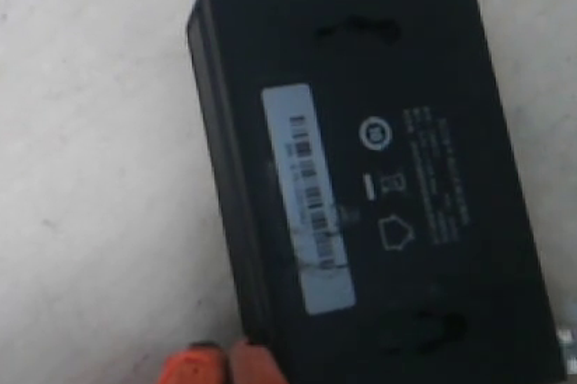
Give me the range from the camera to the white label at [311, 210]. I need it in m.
Around 0.12 m

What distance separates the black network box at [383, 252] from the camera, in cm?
Around 12 cm

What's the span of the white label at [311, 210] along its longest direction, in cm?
Around 4 cm

